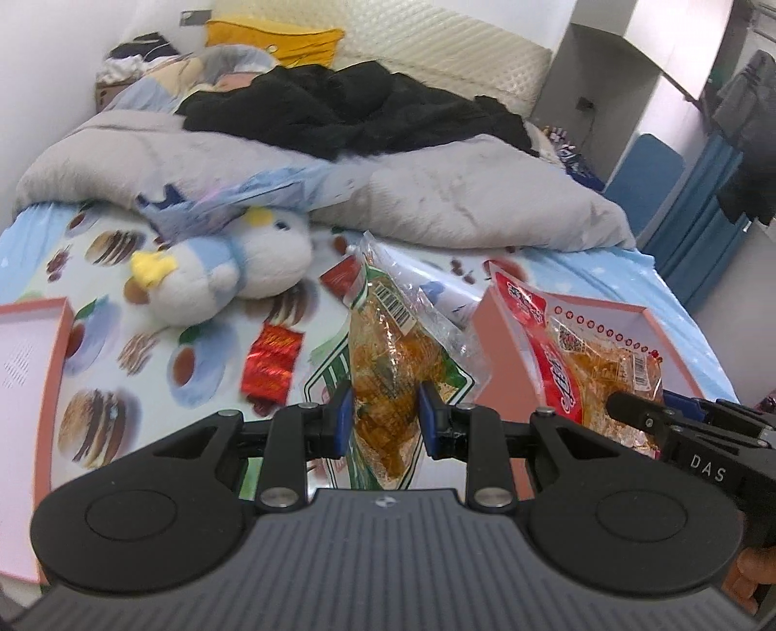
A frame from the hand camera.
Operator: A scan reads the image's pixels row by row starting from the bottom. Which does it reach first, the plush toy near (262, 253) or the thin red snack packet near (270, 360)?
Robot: the thin red snack packet
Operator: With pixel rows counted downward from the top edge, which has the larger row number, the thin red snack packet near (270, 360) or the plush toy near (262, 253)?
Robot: the thin red snack packet
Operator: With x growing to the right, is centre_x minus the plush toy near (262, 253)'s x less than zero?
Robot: no
